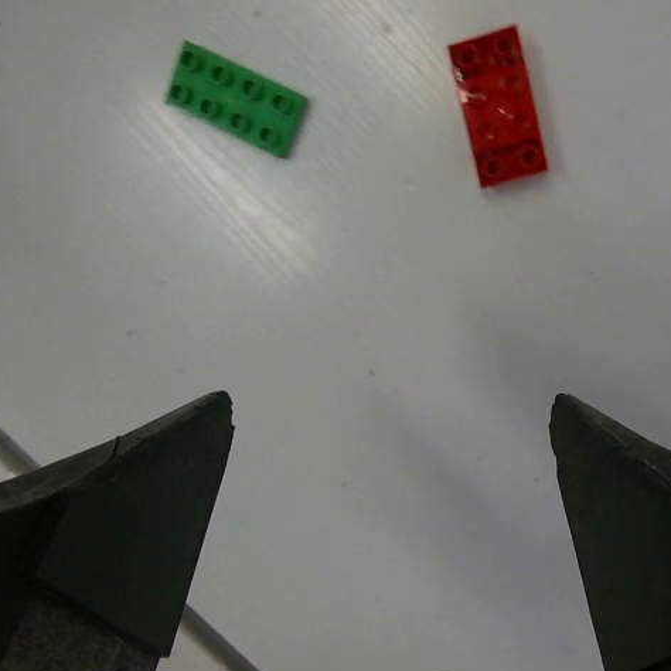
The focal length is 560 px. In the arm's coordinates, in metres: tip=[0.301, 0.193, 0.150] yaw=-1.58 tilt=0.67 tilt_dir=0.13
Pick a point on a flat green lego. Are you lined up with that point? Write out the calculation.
Flat green lego: at (235, 99)
Spot straight below the gripper: (432, 313)
Offset right in the picture ≈ -0.095 m
Offset up in the picture ≈ 0.105 m
Picture right, in the arm's axes = (cos(yaw), sin(yaw)) = (cos(-1.58), sin(-1.58)) = (-0.009, -1.000)
Picture up, in the arm's axes = (-sin(yaw), cos(yaw)) = (1.000, -0.009)
Move = offset right * picture right + offset up * picture up = -0.095 * (-0.009, -1.000) + 0.105 * (1.000, -0.009) = (0.106, 0.094) m
New position = tip + move = (0.301, 0.193) + (0.106, 0.094) = (0.407, 0.287) m
Length of the move = sqrt(0.106^2 + 0.094^2) = 0.142 m
Lined up (within 0.02 m)? 0.142 >= 0.02, so no
